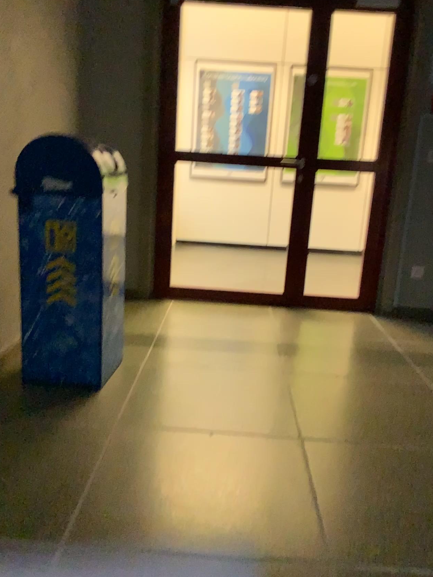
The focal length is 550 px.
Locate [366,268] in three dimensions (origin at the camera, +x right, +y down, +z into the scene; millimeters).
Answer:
(1111, -145, 4045)

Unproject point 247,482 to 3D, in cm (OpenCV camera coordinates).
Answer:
(10, 65, 182)

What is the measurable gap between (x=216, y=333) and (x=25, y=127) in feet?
5.29

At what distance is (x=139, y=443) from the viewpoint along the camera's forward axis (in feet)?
6.70

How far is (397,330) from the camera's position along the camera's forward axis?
147 inches

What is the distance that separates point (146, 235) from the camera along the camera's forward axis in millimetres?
4072

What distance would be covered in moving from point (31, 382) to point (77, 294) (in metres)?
0.48

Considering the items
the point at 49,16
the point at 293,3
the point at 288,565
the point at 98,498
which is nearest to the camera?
the point at 288,565

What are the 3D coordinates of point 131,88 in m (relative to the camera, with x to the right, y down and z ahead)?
(-0.59, -1.38, 3.78)

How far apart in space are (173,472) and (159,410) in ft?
1.62

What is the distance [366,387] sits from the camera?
2.72 meters

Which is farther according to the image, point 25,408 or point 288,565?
point 25,408

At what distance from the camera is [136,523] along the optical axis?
5.23ft

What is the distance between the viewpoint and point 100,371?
254cm

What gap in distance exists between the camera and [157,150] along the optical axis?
12.7 ft

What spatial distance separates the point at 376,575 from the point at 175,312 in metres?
2.57

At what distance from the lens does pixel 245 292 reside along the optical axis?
13.8 ft

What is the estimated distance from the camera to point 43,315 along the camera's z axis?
7.83 feet

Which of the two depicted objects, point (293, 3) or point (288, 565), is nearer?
point (288, 565)

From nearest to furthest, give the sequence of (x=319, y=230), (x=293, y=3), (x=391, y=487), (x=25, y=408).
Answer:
(x=391, y=487) < (x=25, y=408) < (x=293, y=3) < (x=319, y=230)

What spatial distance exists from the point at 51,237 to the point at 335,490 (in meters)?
1.49

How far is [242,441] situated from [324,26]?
2937mm

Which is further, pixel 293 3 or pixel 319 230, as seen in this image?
pixel 319 230
